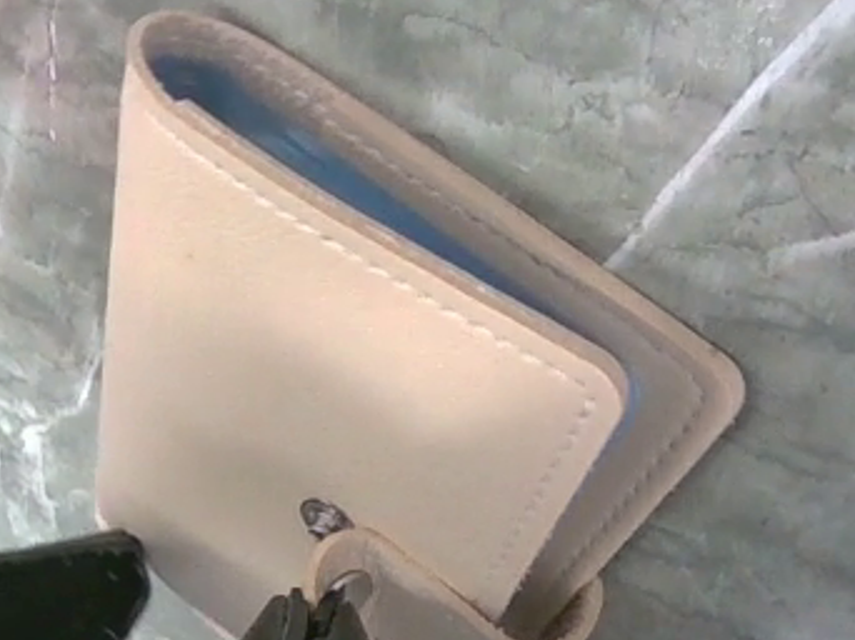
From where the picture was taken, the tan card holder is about 13 centimeters away.
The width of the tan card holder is 8 centimeters.
